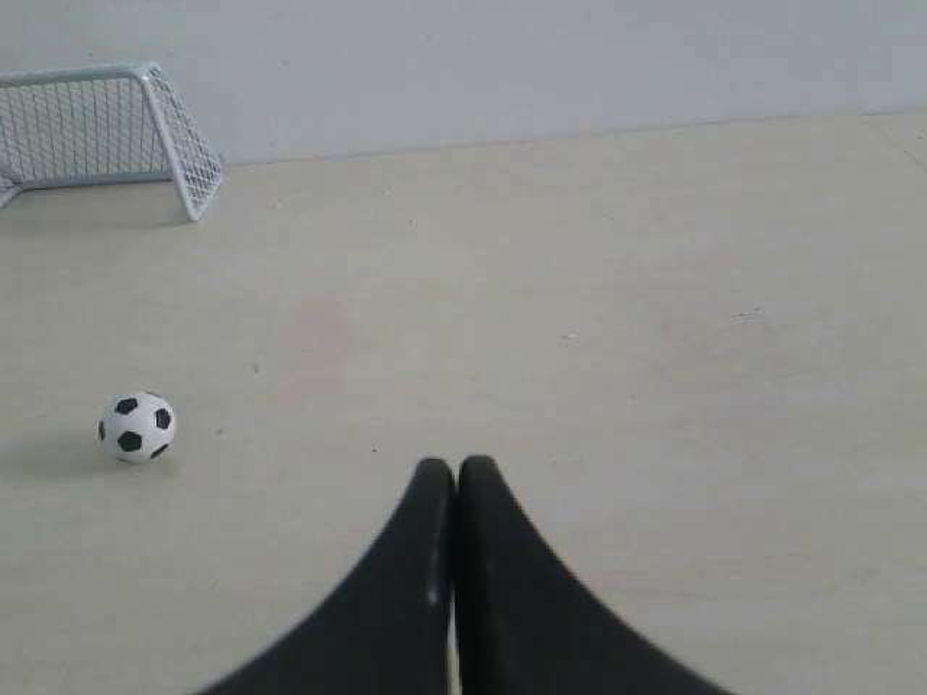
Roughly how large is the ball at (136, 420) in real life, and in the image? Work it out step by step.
Actual span ~ 3.5 cm
Endpoints: (136, 393), (136, 462)
Span in pixels = 462 - 393 = 69 px
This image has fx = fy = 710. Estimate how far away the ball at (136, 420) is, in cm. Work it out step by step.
Depth = focal length * actual span / span in pixels = 710 * 3.5 / 69 = 36.0 cm
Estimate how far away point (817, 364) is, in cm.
39.4
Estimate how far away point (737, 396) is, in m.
0.379
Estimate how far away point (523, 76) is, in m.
0.629
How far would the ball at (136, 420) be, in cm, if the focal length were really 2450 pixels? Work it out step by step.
Depth = focal length * actual span / span in pixels = 2450 * 3.5 / 69 = 124.3 cm
